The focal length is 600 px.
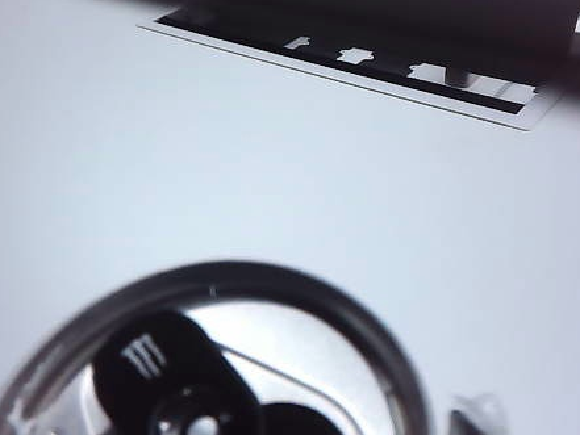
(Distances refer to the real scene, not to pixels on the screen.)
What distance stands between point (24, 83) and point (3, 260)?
238 millimetres

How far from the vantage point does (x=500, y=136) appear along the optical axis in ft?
1.222

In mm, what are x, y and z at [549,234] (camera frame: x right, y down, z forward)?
(127, 8, 300)

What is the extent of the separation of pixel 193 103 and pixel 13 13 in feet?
1.132

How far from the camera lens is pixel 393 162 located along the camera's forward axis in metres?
0.361

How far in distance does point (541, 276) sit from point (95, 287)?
0.212 meters

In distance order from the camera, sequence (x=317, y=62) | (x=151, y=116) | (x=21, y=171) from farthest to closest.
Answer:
(x=317, y=62)
(x=151, y=116)
(x=21, y=171)

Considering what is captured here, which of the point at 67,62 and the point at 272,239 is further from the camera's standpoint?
the point at 67,62

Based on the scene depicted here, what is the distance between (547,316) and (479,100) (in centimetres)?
19.0

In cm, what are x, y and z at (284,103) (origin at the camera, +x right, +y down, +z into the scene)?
(-0.4, -8.4, 43.2)

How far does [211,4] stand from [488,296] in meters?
0.457

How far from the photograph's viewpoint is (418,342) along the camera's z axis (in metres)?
0.256

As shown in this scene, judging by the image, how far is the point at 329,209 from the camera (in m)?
0.331

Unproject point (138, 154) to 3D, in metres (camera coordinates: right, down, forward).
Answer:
(-0.101, -0.042, 0.394)

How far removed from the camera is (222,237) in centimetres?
32.0

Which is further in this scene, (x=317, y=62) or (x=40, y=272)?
(x=317, y=62)

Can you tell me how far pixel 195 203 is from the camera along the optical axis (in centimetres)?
34.7

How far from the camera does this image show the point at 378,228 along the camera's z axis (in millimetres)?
315

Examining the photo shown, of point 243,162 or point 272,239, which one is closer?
point 272,239

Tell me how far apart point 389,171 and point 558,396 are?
159mm

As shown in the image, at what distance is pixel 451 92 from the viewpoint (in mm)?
418

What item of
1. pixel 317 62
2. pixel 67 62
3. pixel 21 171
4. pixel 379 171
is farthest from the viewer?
pixel 67 62

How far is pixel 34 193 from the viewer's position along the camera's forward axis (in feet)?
1.210
